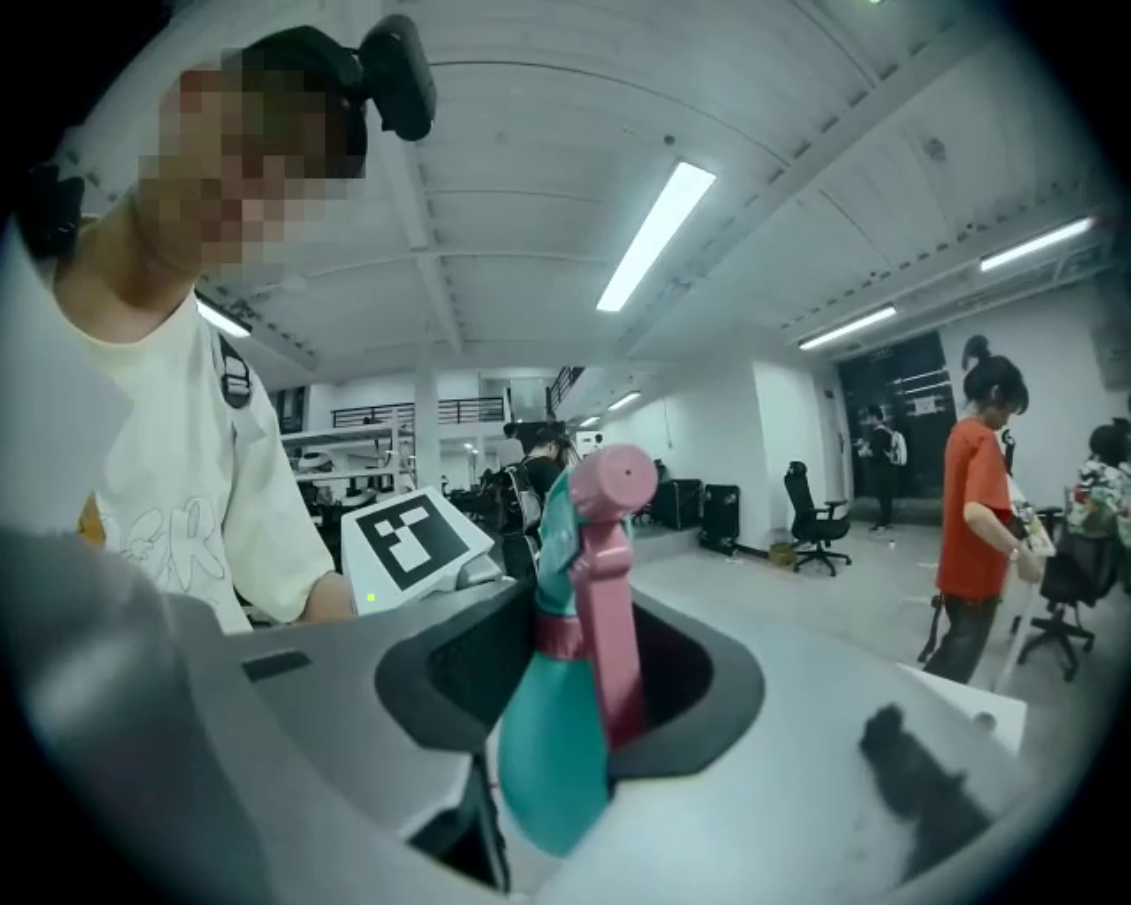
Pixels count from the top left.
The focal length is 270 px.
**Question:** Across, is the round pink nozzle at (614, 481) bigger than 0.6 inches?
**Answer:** yep

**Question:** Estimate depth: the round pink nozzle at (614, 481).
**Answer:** 0.075 metres.

